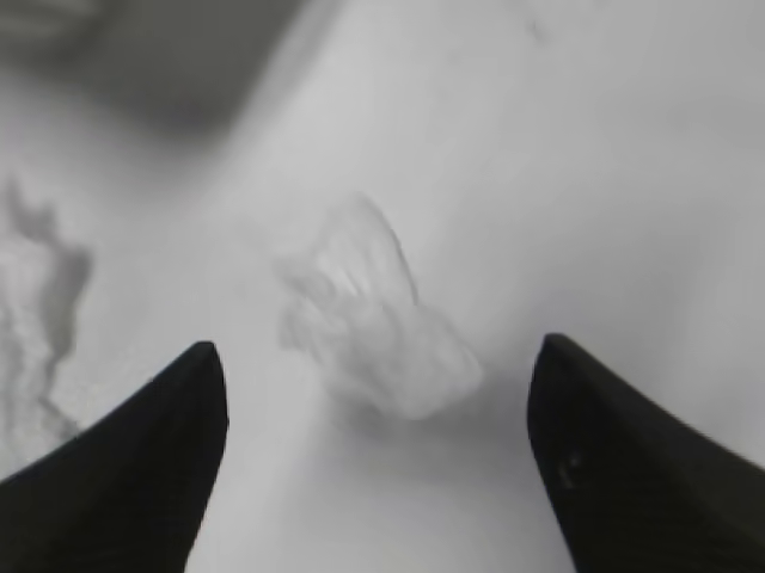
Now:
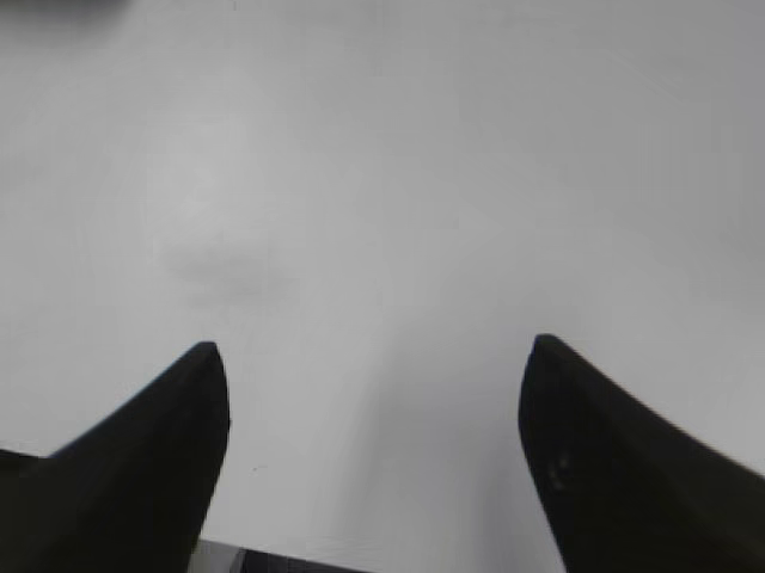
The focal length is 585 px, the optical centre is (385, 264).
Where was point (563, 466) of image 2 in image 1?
on the gripper
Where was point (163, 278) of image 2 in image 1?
[283, 369]
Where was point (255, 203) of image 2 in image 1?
[426, 289]
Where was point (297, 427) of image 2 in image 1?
out of view
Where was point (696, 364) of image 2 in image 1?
out of view
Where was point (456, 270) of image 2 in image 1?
hidden
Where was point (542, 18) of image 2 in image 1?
out of view
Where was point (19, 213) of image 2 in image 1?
[109, 242]
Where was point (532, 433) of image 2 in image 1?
on the gripper
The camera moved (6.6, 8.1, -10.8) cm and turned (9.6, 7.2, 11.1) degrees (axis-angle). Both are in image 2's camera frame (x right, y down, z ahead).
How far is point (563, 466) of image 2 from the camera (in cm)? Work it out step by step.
In image 1: it moves with the camera, so can't triangulate
Depth: about 10.0 cm
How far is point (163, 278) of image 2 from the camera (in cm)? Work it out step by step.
In image 1: (283, 369)
Lens distortion: small
With the camera's turn undone = (283, 369) rotated by (-9.6, -7.2, -11.1) degrees = (233, 506)
Shift in y = 506 - 278 = 228 px
Pixels from centre = 506 - 264 = 242 px
Depth = (focal length * move down - pixels from centre * move ahead) / shift = (585 * 8.1 - 242 * (-10.8)) / 228 = (4738.5 - (-2613.6)) / 228 = 7352.1 / 228 = 32.2 cm
